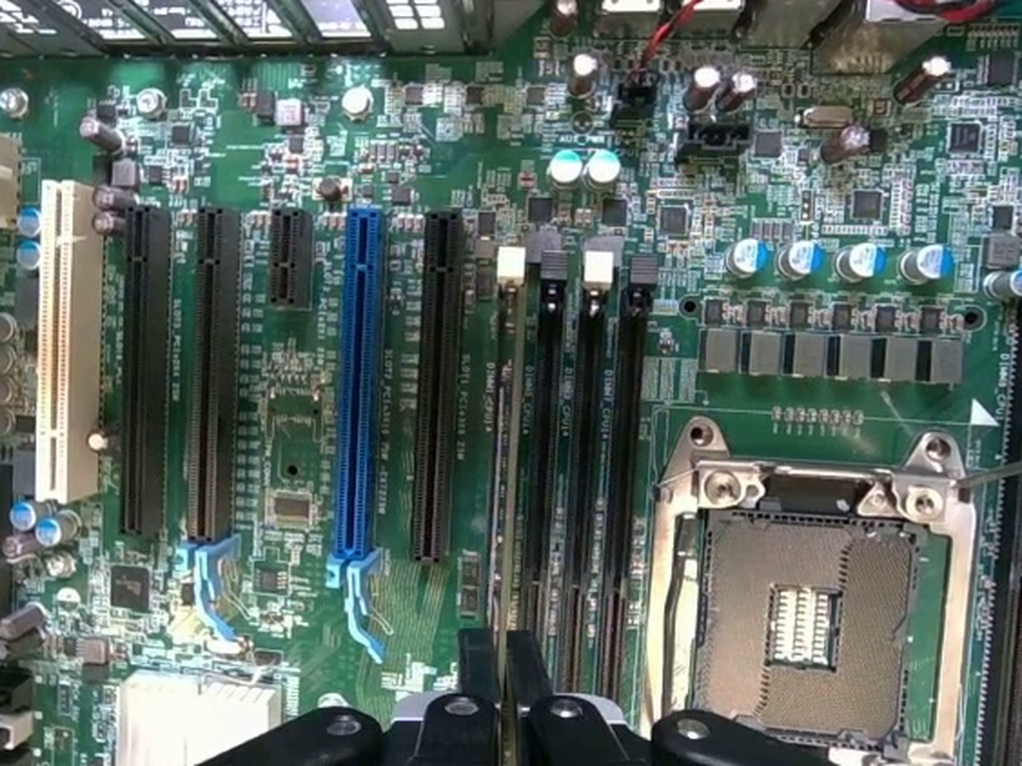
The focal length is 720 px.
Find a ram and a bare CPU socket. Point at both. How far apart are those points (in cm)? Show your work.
Ram: pixel (509, 481), depth ≈ 18.6 cm
Bare CPU socket: pixel (808, 610), depth ≈ 18.0 cm
Offset in the image plane ≈ 8.2 cm
Depth offset = 18.6 − 18.0 = 0.6 cm
Straight-line distance = √(offset in the image plane² + depth offset²) = √(8.2² + 0.6²) = 8.2 cm
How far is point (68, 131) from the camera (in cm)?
20.1
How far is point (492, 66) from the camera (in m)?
0.185
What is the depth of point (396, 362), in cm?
19.2
